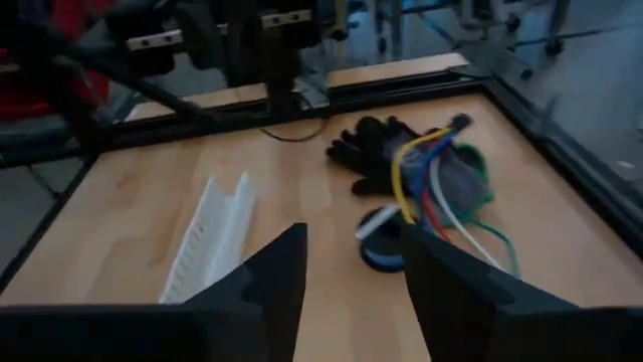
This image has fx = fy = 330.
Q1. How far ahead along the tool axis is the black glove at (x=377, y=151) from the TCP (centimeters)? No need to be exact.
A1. 36 cm.

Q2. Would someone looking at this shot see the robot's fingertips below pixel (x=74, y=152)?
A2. Yes.

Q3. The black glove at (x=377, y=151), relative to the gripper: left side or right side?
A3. Right.

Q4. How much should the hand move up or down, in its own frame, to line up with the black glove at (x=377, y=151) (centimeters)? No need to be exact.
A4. Down by 7 cm.

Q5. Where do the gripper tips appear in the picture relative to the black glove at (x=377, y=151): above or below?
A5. Below.

